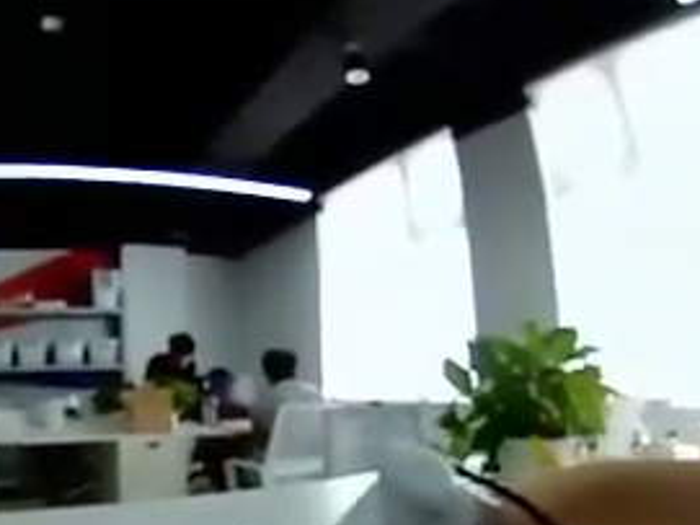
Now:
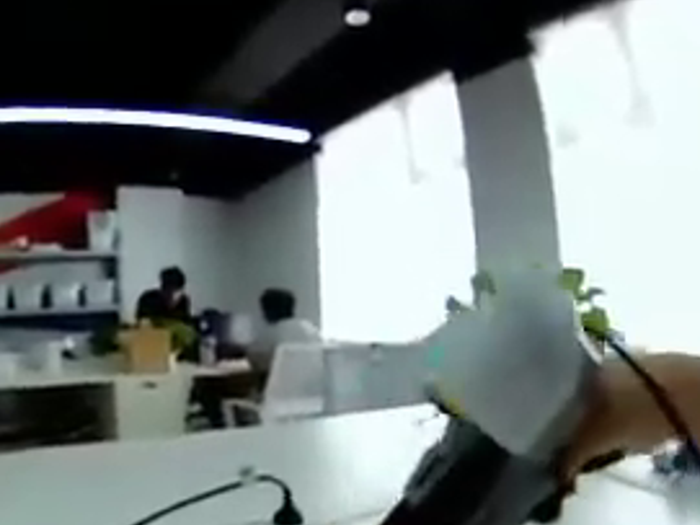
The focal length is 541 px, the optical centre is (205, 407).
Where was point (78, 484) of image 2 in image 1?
out of view
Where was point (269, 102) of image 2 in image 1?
[271, 161]
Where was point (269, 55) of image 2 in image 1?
[271, 115]
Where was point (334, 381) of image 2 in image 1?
[335, 442]
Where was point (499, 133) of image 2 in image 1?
[498, 189]
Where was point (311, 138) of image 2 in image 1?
[312, 197]
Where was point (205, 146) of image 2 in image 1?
[208, 205]
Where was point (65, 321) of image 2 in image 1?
[69, 379]
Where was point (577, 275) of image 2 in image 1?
[570, 334]
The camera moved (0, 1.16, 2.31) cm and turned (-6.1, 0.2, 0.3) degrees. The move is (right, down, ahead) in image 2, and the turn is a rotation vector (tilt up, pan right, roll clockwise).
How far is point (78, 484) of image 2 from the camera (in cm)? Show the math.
In image 1: out of view, so can't triangulate
Estimated depth ≈ 79.5 cm
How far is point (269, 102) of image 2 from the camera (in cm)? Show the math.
In image 1: (271, 161)
Lens distortion: too large to triangulate
Estimated depth ≈ 375.9 cm
